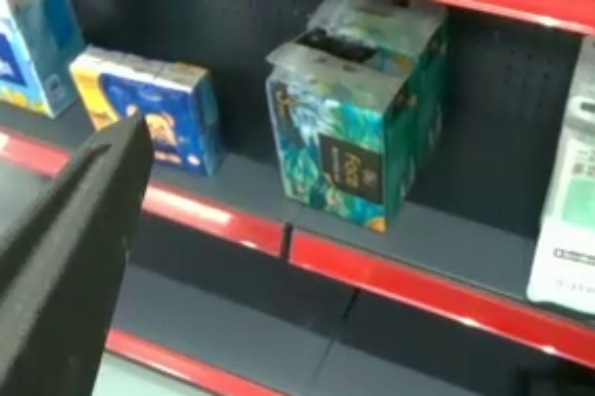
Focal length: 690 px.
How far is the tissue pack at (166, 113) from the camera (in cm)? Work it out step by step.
True size ~ 19.0 cm
Endpoints: (82, 98), (216, 123)
Size in the image = sqrt((216 - 82)**2 + (123 - 98)**2) = 136 px
Distance = focal length * true size / size in the image = 690 * 19.0 / 136 = 96.4 cm
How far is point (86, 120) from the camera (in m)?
1.069
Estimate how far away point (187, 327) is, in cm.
124.6
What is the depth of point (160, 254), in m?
1.365
